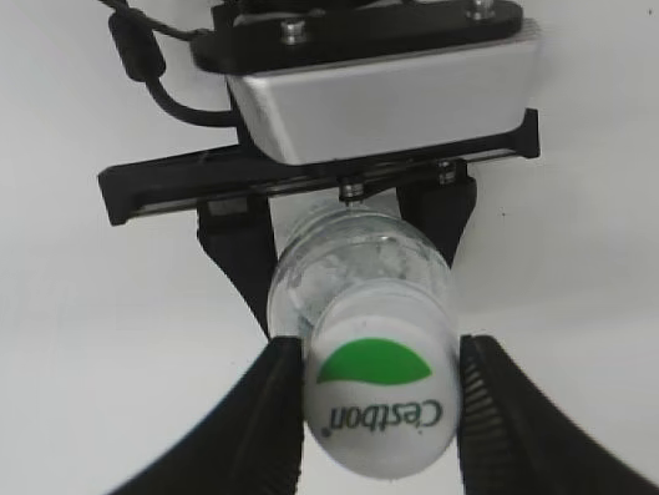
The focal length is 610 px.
Prompt: If someone denied that the white cap at (x=381, y=404) is farther from the camera than the bottle at (x=349, y=248), would they be right or wrong?
Response: right

Prompt: If the arm drove the camera straight at either of the white cap at (x=381, y=404) or the bottle at (x=349, y=248) at the same speed, which would leave more time to stop before impact?
Response: the bottle

